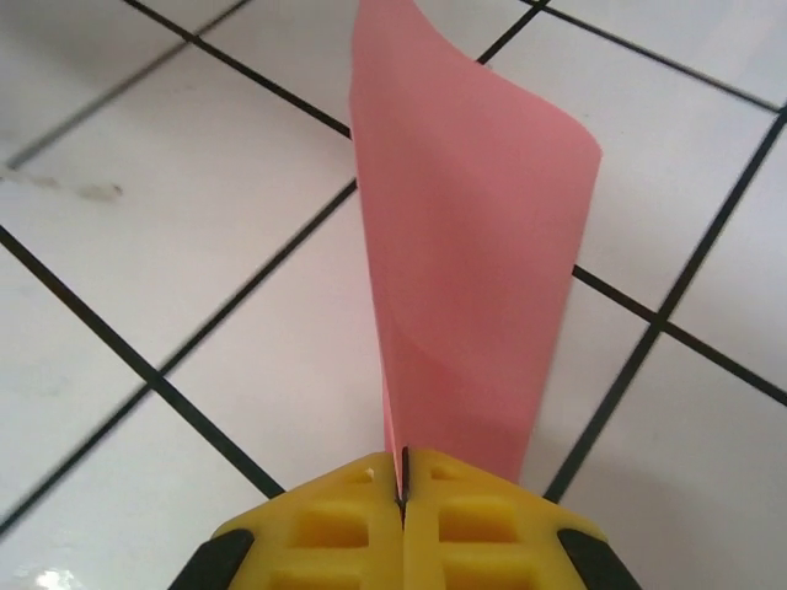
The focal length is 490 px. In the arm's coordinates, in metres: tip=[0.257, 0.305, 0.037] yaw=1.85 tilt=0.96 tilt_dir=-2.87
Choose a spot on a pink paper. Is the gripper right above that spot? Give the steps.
Pink paper: pixel (476, 172)
Spot straight below the gripper: (403, 496)
Error right in the image ≈ 0.026 m
Error up in the image ≈ 0.097 m
Image right, in the arm's axes = (cos(yaw), sin(yaw)) = (cos(1.85), sin(1.85)) = (-0.276, 0.961)
Image up, in the arm's axes = (-sin(yaw), cos(yaw)) = (-0.961, -0.276)
Move = error right · image right + error up · image up = 0.026 · (-0.276, 0.961) + 0.097 · (-0.961, -0.276) = (-0.100, -0.002) m
Target = tip + move = (0.257, 0.305) + (-0.100, -0.002) = (0.157, 0.303) m
Length of the move = √((-0.100)² + (-0.002)²) = 0.100 m
Lined up (within 0.02 m)? 0.100 ≥ 0.02, so no
